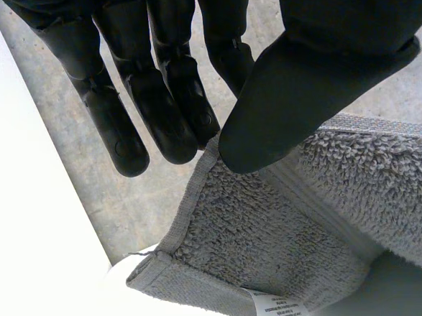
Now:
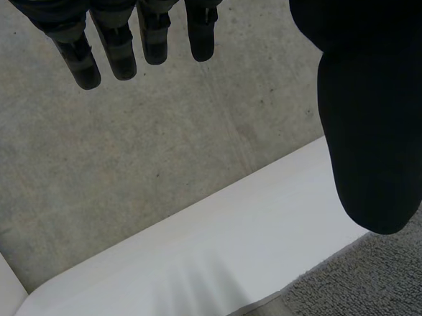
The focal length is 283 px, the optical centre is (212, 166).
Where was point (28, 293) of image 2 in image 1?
[111, 265]
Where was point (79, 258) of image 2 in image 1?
[153, 240]
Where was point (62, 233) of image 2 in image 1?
[141, 216]
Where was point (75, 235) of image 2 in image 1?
[151, 220]
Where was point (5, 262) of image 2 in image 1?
[96, 236]
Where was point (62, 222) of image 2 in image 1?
[141, 207]
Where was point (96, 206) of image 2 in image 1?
[170, 195]
